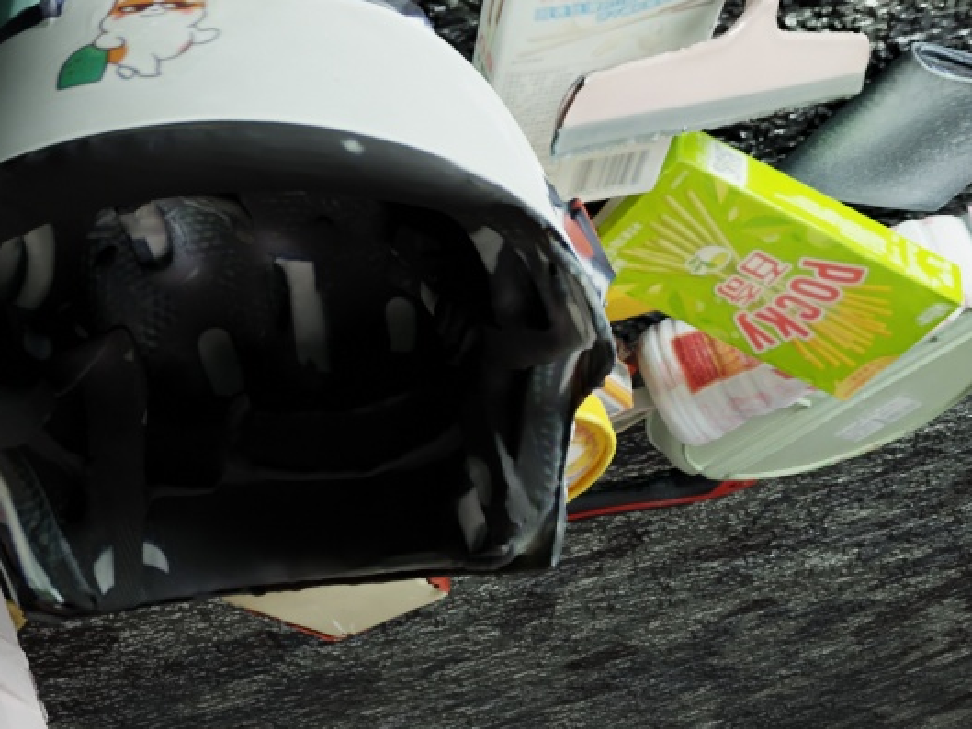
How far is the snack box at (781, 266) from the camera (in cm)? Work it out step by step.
Opposite edges: (617, 202), (910, 348)
True size ≈ 14.9 cm
Size in pixels = √((910 - 617)² + (348 - 202)²) = 327 px
Focal length ≈ 1690 px
Distance = focal length · true size / size in pixels = 1690 · 14.9 / 327 = 77.0 cm
